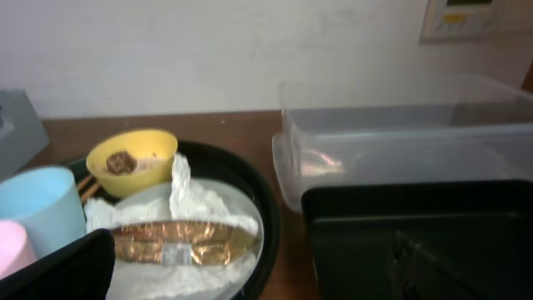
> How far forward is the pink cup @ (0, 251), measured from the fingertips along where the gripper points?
~3.8 inches
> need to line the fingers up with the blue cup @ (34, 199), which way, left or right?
Left
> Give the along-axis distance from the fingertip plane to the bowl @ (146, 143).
~13.1 inches
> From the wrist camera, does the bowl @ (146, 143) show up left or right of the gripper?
Left
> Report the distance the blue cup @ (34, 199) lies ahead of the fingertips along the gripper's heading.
~6.9 inches
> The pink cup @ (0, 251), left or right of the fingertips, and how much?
7.9 inches to the left
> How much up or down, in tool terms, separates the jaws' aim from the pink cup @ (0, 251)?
4.1 inches down
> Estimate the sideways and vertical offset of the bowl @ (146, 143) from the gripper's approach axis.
6.4 inches to the left / 4.7 inches down
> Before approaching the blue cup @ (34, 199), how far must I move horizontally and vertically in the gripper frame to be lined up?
9.0 inches to the left / 4.4 inches down
